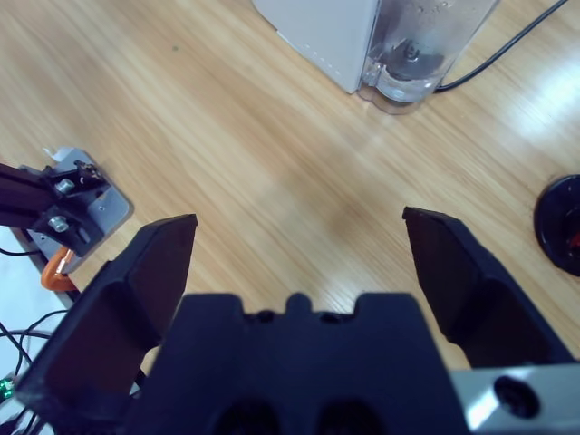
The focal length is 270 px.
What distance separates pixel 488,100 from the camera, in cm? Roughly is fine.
It's about 30 centimeters away.
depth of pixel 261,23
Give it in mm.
Roughly 334 millimeters.
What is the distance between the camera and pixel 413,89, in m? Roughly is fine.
I'd estimate 0.27 meters.
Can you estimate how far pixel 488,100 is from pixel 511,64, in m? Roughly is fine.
I get 0.06 meters.
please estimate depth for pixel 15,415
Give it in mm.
Depth: 289 millimeters.
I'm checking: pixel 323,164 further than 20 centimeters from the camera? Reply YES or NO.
YES
